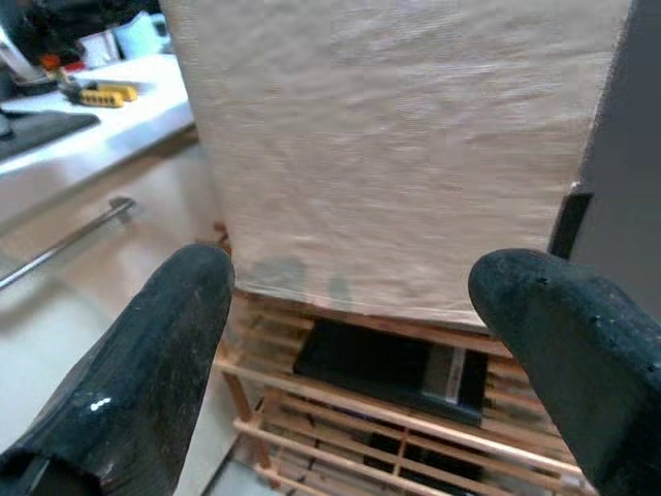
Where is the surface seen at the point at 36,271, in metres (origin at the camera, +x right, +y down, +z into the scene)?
(-0.320, 0.031, 0.454)

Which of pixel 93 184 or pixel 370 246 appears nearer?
pixel 370 246

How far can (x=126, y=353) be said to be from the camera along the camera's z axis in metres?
0.060

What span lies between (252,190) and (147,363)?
336 mm

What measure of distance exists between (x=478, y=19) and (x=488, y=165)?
0.093m

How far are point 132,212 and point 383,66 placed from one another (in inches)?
15.91

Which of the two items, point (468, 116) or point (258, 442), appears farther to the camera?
point (258, 442)

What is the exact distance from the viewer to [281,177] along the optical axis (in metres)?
0.365

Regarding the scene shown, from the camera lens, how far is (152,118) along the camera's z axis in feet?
1.771

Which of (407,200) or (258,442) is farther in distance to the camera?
(258,442)

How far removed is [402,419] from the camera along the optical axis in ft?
1.652

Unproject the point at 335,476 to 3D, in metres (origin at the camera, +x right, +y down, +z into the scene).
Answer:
(0.009, 0.463, 0.825)

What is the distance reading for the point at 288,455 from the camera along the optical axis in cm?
85.3

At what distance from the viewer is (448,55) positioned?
0.853 ft

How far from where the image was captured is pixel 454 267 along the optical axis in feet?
1.140

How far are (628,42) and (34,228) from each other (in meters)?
0.535

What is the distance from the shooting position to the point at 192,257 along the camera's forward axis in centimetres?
8.6
